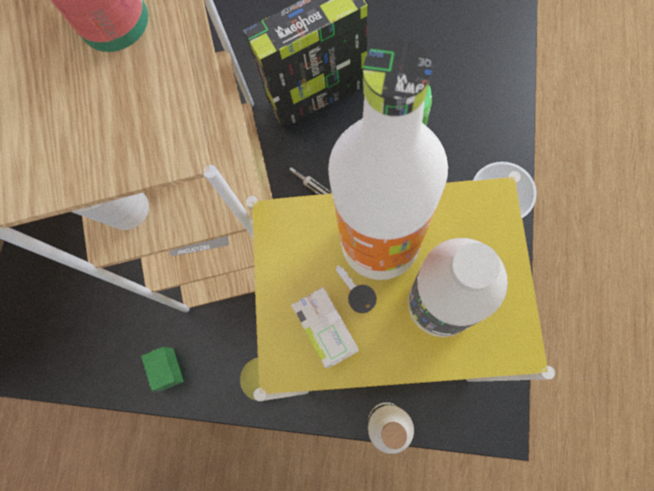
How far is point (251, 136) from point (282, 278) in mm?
525

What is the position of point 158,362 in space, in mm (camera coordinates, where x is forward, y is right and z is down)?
(862, -267, 184)

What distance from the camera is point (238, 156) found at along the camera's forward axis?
0.80 metres

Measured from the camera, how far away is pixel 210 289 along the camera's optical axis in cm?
92.5

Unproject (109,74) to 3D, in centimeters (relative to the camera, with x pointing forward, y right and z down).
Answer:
(47.4, -18.9, -14.9)

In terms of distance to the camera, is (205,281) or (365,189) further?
(205,281)

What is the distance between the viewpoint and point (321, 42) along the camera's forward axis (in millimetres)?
823

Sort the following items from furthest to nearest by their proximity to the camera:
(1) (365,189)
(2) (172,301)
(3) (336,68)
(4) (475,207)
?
(3) (336,68) → (2) (172,301) → (4) (475,207) → (1) (365,189)

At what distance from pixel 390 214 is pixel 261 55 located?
538mm

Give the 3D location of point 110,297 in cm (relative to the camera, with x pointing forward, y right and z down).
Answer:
(94.3, -37.4, 9.0)

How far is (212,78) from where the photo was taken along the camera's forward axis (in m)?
0.65

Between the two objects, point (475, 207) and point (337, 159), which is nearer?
point (337, 159)

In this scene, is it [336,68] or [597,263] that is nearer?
[336,68]

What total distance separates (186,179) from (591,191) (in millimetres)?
1749

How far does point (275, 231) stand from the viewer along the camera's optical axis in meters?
0.54

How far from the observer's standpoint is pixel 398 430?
638mm

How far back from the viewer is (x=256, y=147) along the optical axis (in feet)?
3.23

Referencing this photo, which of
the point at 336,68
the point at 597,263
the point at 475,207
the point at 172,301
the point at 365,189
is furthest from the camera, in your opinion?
the point at 597,263

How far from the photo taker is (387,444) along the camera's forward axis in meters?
0.64

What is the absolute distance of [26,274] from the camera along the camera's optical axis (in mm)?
964

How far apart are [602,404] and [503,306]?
4.728ft

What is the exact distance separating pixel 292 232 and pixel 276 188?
1.457 ft

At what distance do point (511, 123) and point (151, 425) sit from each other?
1449 mm
